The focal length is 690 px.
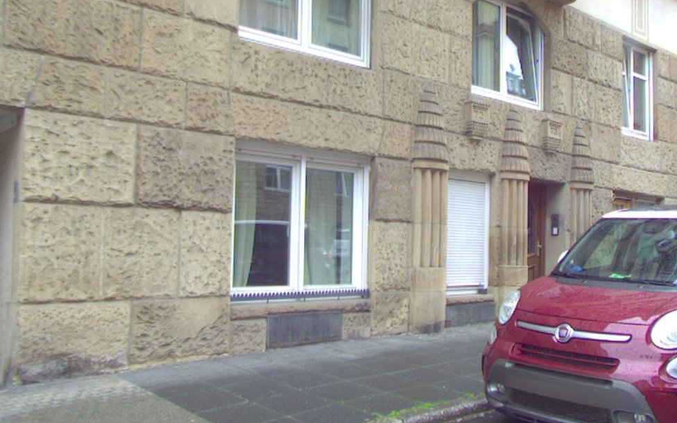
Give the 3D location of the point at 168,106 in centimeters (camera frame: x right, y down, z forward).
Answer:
(-165, -98, 672)

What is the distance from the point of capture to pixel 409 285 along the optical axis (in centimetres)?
882

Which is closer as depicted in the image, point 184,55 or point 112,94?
point 112,94

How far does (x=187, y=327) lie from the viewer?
268 inches

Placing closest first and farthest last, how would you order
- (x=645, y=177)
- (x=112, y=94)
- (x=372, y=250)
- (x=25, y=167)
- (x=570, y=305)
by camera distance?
1. (x=570, y=305)
2. (x=25, y=167)
3. (x=112, y=94)
4. (x=372, y=250)
5. (x=645, y=177)

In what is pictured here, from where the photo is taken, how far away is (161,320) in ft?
21.9

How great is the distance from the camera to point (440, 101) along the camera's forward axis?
9.31 meters

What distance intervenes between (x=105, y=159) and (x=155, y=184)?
50 cm

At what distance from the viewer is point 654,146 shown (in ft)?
43.4

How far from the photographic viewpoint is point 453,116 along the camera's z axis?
30.9 ft

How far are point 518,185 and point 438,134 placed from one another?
1.88 meters

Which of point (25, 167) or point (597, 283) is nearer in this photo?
point (597, 283)

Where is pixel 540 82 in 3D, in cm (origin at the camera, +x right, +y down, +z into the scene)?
(330, -203, 1122)

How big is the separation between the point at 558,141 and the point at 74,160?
760cm

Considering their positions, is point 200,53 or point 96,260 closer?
point 96,260

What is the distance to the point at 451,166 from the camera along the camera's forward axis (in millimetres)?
9656

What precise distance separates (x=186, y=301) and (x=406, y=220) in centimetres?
318

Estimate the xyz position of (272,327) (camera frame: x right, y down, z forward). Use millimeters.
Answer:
(-730, 1245, 7667)

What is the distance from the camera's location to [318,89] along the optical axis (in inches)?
312

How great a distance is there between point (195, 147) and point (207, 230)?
2.66 ft

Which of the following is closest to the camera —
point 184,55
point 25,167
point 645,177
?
point 25,167

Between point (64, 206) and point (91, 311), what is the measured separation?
0.93m

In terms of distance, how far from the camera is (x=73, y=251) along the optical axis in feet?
20.1
